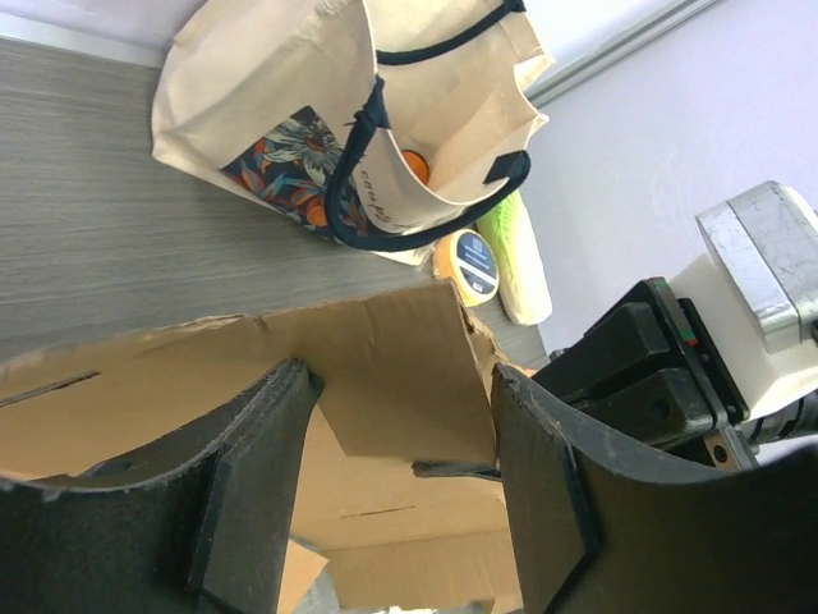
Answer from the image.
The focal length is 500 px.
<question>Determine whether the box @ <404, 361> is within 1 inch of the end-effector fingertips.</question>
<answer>Yes</answer>
